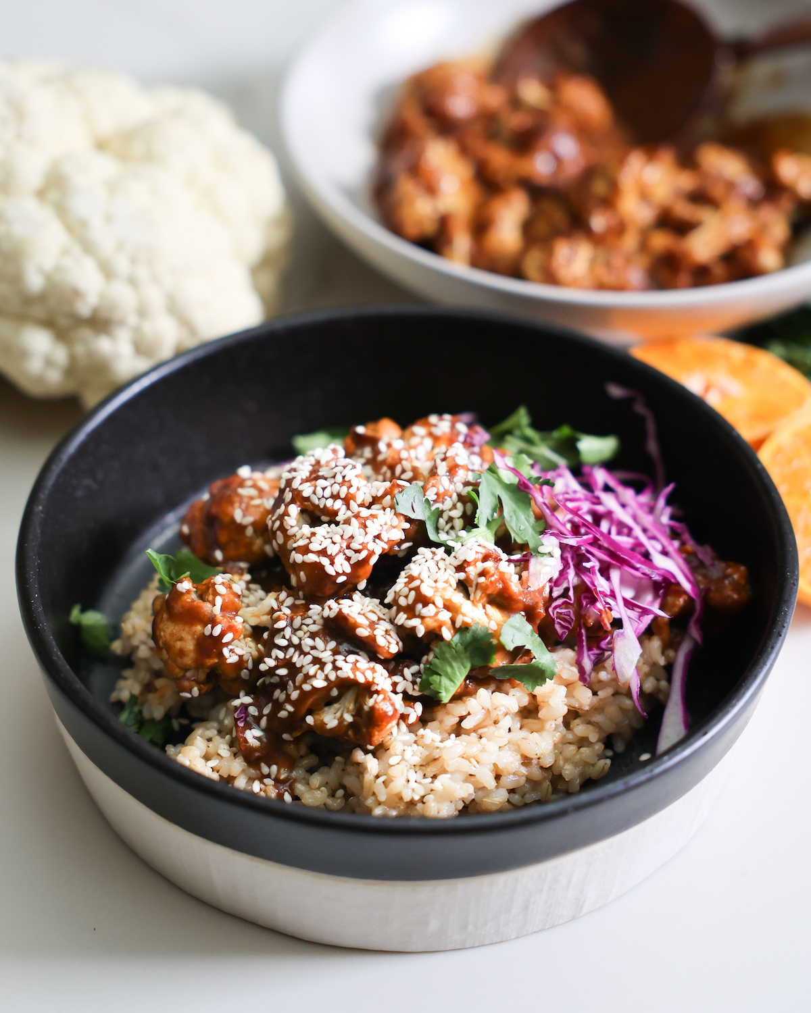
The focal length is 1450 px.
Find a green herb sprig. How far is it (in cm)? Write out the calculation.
Position in the image: (484, 654)
Endpoints: (423, 670), (545, 647)
Span in the image = sqrt((545 - 423)^2 + (670 - 647)^2) = 124 px
Real span: about 2.8 cm
Distance = focal length * real span / span in the image = 1450 * 2.8 / 124 = 32.7 cm
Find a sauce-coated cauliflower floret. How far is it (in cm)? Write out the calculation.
Position in the image: (320, 680)
Endpoints: (237, 726), (395, 639)
Span in the image = sqrt((395 - 237)^2 + (726 - 639)^2) = 180 px
Real span: about 4.0 cm
Distance = focal length * real span / span in the image = 1450 * 4.0 / 180 = 32.2 cm
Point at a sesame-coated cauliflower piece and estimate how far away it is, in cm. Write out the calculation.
Position in the image: (334, 523)
Endpoints: (326, 448), (340, 591)
Span in the image = sqrt((340 - 326)^2 + (591 - 448)^2) = 144 px
Real span: about 3.3 cm
Distance = focal length * real span / span in the image = 1450 * 3.3 / 144 = 33.2 cm
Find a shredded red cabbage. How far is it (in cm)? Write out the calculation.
Position in the image: (614, 568)
Endpoints: (582, 469), (673, 741)
Span in the image = sqrt((673 - 582)^2 + (741 - 469)^2) = 287 px
Real span: about 7.0 cm
Distance = focal length * real span / span in the image = 1450 * 7.0 / 287 = 35.4 cm
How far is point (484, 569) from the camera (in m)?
0.327
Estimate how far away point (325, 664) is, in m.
0.315
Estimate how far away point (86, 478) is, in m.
0.376
